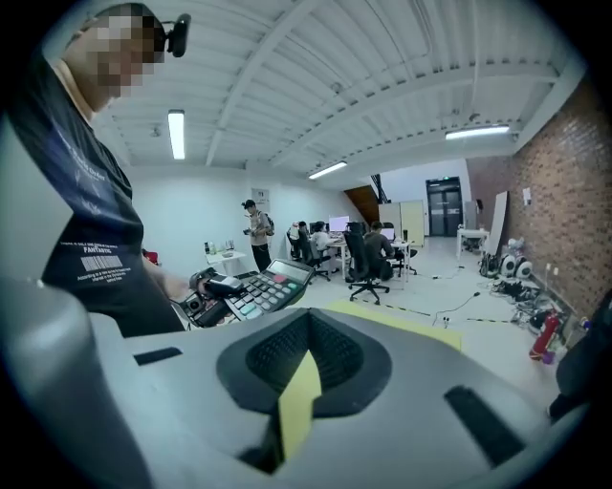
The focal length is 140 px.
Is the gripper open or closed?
It's hard to tell from this view whether the gripper is open or closed.
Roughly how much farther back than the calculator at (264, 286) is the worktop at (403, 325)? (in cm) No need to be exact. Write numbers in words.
twenty-three centimetres
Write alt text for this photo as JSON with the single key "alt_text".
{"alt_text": "Fisheye view past a grey and black gripper in a white-walled office, with a person in a dark printed T-shirt standing at the left by a large calculator, people working at desks behind, and a brick wall on the right."}
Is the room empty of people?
No, several people are there.
